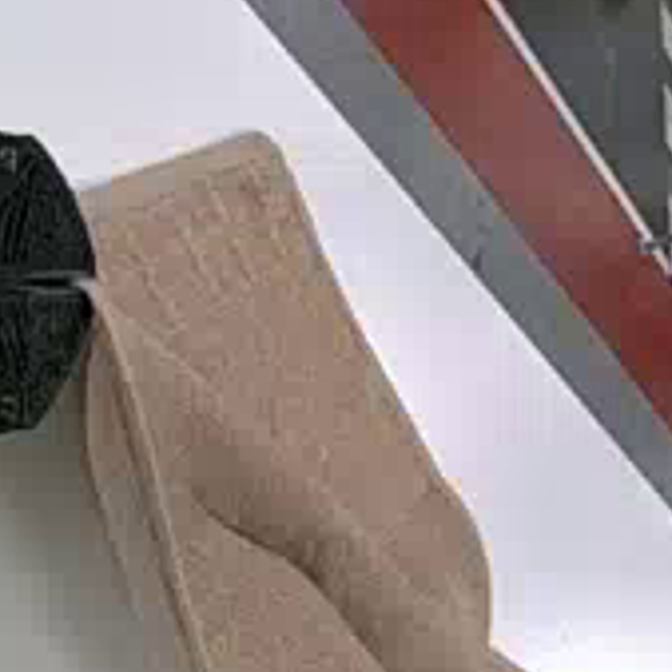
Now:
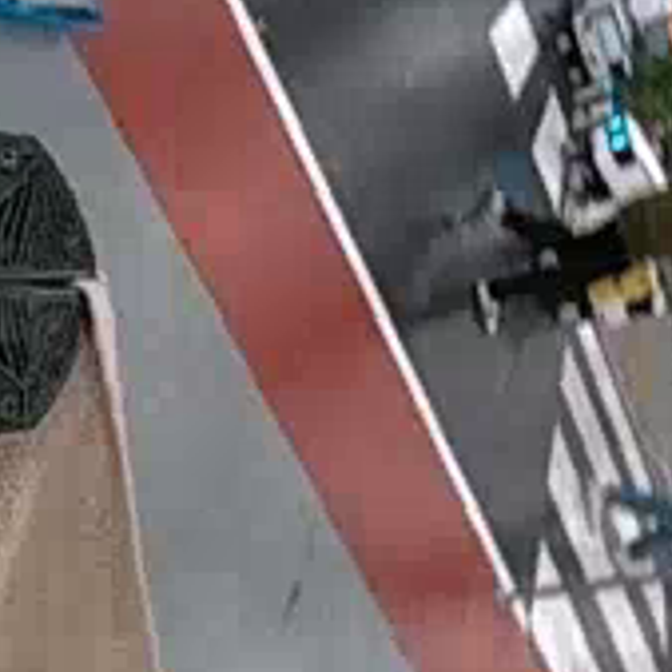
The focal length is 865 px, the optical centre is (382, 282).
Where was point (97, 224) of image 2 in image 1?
out of view
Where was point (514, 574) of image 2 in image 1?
[652, 227]
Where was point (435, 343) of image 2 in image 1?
[546, 24]
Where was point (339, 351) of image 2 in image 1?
[462, 41]
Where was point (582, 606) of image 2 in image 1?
out of view
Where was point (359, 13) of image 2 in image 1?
out of view
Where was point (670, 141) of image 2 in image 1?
out of view
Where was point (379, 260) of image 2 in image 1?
out of view
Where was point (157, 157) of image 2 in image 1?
out of view
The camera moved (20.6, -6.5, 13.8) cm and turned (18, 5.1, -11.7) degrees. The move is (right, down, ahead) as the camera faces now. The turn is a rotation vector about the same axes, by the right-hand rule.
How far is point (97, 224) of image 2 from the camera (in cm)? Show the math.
Match in image 1: out of view, so can't triangulate
Depth by eye ~ 186.8 cm
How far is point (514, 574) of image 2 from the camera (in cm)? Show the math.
Match in image 1: (652, 227)
Lens distortion: small
Without the rotation = (652, 227) rotated by (-18, -5.1, 11.7) degrees = (556, 550)
Shift in x = 556 - 514 = 42 px
Pixels from centre = 556 - 382 = 174 px
Depth = (focal length * move right - pixels from centre * move ahead) / shift = (865 * 20.6 - 174 * 13.8) / 42 = (17819 - 2401.2) / 42 = 15417.8 / 42 = 367.1 cm
